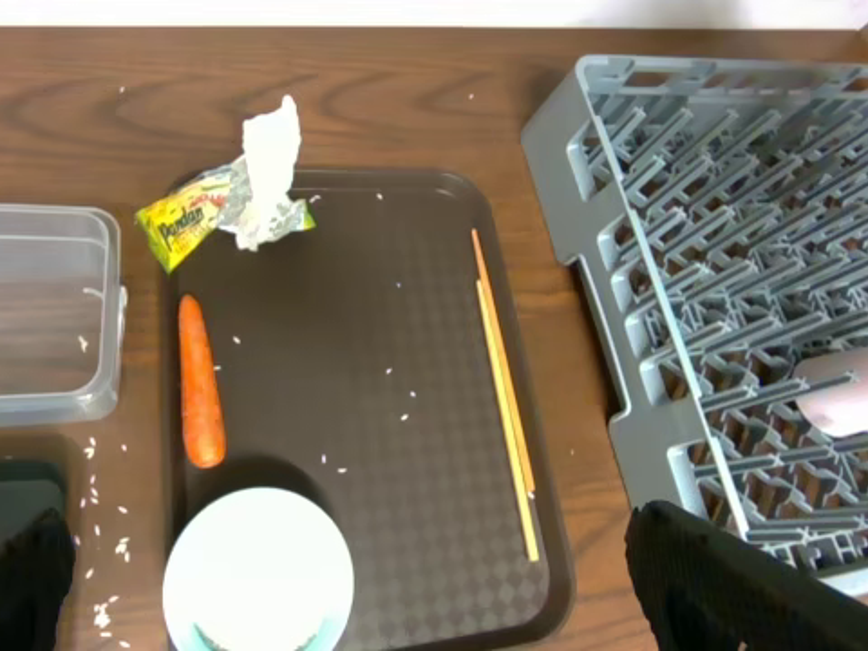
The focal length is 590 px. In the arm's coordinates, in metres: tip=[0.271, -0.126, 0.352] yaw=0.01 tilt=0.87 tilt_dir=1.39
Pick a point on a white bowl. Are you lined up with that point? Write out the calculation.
White bowl: at (261, 557)
Going straight down, the gripper lands at: (238, 557)
Gap right in the picture ≈ 0.015 m
Gap up in the picture ≈ 0.000 m
Picture right, in the arm's axes = (cos(yaw), sin(yaw)) = (cos(0.01), sin(0.01)) = (1.000, 0.010)
Picture up, in the arm's axes = (-sin(yaw), cos(yaw)) = (-0.010, 1.000)
Move = gap right × picture right + gap up × picture up = 0.015 × (1.000, 0.010) + 0.000 × (-0.010, 1.000) = (0.015, 0.000) m
Goal = tip + move = (0.271, -0.126) + (0.015, 0.000) = (0.286, -0.126) m
Distance to move = √(0.015² + 0.000²) = 0.015 m
Lined up (within 0.02 m)? 0.015 < 0.02, so yes
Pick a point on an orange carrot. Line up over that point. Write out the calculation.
Orange carrot: at (205, 434)
Going straight down, the gripper lands at: (238, 557)
Gap right in the picture ≈ -0.030 m
Gap up in the picture ≈ 0.079 m
Picture right, in the arm's axes = (cos(yaw), sin(yaw)) = (cos(0.01), sin(0.01)) = (1.000, 0.010)
Picture up, in the arm's axes = (-sin(yaw), cos(yaw)) = (-0.010, 1.000)
Move = gap right × picture right + gap up × picture up = -0.030 × (1.000, 0.010) + 0.079 × (-0.010, 1.000) = (-0.031, 0.079) m
Goal = tip + move = (0.271, -0.126) + (-0.031, 0.079) = (0.240, -0.047) m
Distance to move = √((-0.031)² + 0.079²) = 0.085 m
Lined up before the move (within 0.02 m)? 0.085 ≥ 0.02, so no
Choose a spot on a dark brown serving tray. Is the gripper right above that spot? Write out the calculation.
Dark brown serving tray: at (344, 306)
Going straight down, the gripper lands at: (238, 557)
Gap right in the picture ≈ 0.074 m
Gap up in the picture ≈ 0.200 m
Picture right, in the arm's axes = (cos(yaw), sin(yaw)) = (cos(0.01), sin(0.01)) = (1.000, 0.010)
Picture up, in the arm's axes = (-sin(yaw), cos(yaw)) = (-0.010, 1.000)
Move = gap right × picture right + gap up × picture up = 0.074 × (1.000, 0.010) + 0.200 × (-0.010, 1.000) = (0.072, 0.201) m
Goal = tip + move = (0.271, -0.126) + (0.072, 0.201) = (0.343, 0.075) m
Distance to move = √(0.072² + 0.201²) = 0.214 m
Lined up (within 0.02 m)? 0.214 ≥ 0.02, so no
